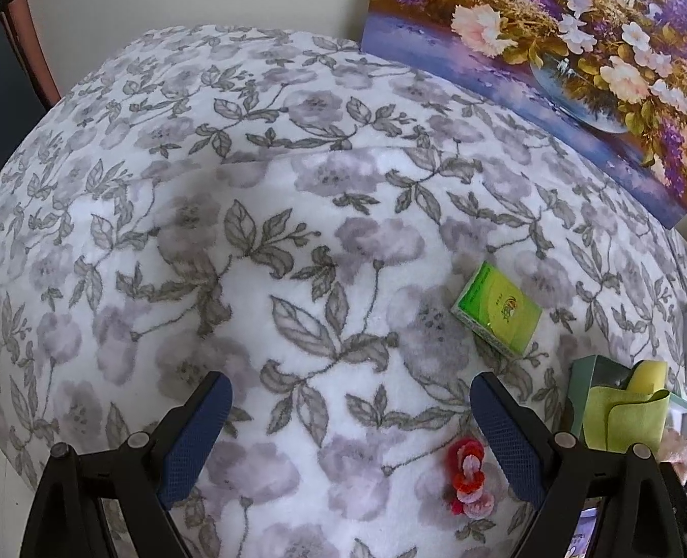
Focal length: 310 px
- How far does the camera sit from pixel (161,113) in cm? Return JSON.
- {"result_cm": 29.3}
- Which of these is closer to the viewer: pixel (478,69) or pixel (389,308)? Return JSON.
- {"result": "pixel (389,308)"}
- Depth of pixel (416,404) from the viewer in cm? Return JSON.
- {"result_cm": 19.9}
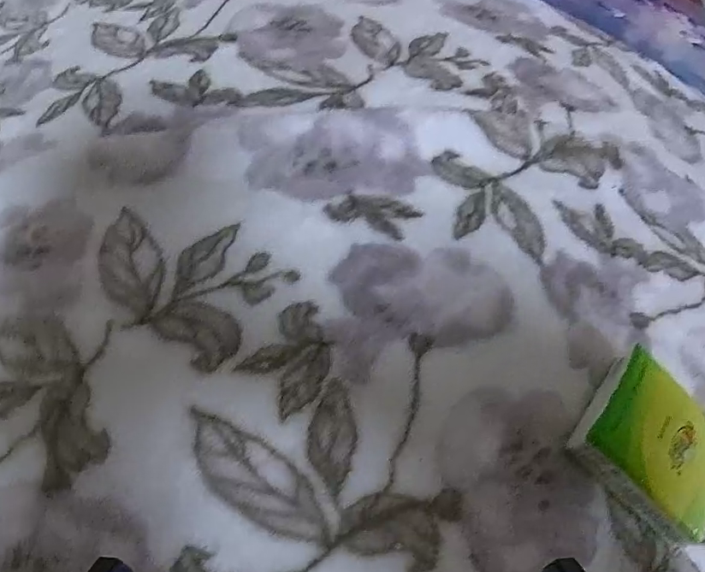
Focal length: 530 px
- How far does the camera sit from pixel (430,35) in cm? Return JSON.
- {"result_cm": 28.9}
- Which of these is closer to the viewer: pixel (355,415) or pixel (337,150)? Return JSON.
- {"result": "pixel (355,415)"}
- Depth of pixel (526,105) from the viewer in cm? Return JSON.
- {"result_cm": 26.5}
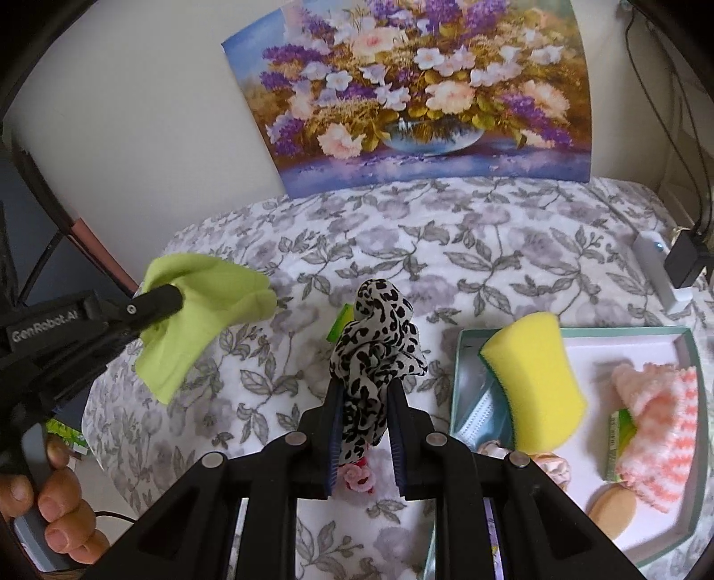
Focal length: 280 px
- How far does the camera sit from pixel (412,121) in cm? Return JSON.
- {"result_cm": 35.4}
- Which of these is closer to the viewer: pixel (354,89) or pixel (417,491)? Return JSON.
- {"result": "pixel (417,491)"}
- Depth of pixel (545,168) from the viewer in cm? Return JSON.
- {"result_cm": 33.4}
